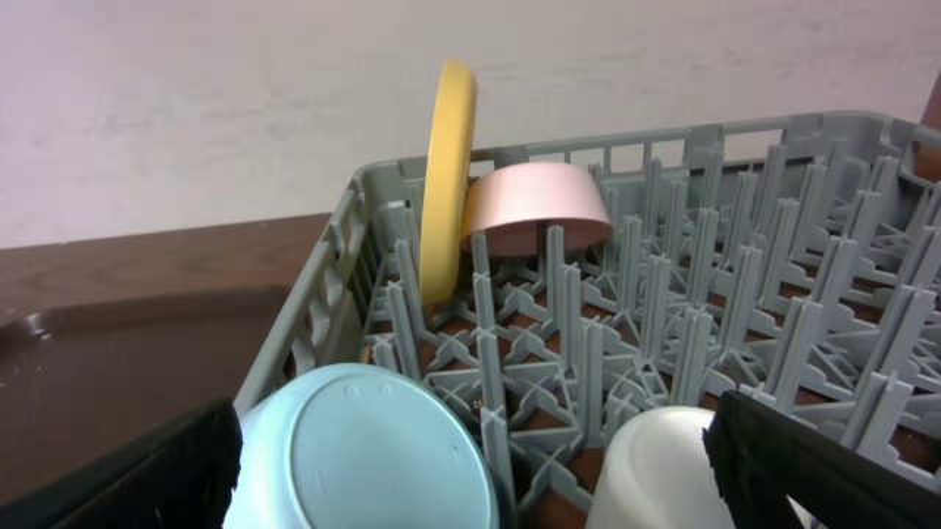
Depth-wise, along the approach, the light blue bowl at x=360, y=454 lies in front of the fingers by five centimetres.
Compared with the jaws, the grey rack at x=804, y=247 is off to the right.
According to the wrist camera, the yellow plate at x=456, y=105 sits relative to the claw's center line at four centimetres up.
